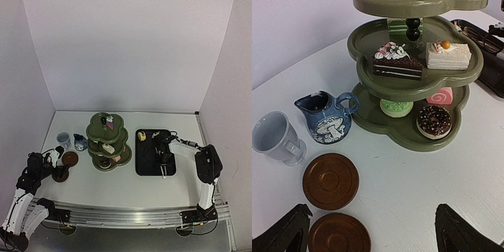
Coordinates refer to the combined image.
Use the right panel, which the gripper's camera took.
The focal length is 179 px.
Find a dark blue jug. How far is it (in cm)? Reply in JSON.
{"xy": [326, 118], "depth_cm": 31.4}
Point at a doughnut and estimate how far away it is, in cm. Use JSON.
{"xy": [434, 120], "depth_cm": 32.1}
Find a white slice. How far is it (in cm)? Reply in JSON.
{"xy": [447, 55], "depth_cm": 22.5}
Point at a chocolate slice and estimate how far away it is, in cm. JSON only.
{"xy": [397, 60], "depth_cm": 23.1}
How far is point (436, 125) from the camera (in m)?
0.315
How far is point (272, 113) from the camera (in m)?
0.298
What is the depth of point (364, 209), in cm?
28.2
